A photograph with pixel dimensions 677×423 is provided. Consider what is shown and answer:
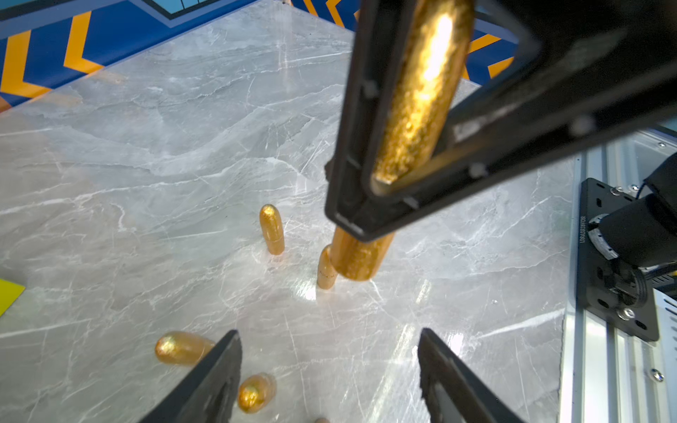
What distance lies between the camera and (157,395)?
0.187 metres

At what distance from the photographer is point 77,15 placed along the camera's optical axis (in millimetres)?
365

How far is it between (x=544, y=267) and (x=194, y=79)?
0.555 metres

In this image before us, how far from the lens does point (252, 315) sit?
22.2 cm

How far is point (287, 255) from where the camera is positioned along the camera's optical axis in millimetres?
255

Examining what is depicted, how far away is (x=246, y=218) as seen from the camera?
10.69 inches

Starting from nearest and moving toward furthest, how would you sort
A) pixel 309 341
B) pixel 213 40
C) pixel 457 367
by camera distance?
1. pixel 457 367
2. pixel 309 341
3. pixel 213 40

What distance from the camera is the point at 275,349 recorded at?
0.209 metres

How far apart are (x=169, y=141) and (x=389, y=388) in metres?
0.371

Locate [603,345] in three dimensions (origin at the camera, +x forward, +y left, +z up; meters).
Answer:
(0.237, -0.272, -0.130)

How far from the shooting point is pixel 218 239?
25.6cm

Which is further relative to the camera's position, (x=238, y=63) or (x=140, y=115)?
(x=238, y=63)

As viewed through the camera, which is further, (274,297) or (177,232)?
(177,232)

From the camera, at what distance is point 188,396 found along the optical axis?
2.45 inches

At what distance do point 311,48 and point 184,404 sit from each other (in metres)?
0.538

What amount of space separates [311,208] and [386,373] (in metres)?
0.172

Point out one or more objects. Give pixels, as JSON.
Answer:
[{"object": "lipstick", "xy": [417, 102]}]

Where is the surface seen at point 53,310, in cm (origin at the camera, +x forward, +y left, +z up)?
(20.9, 24.6, -8.6)
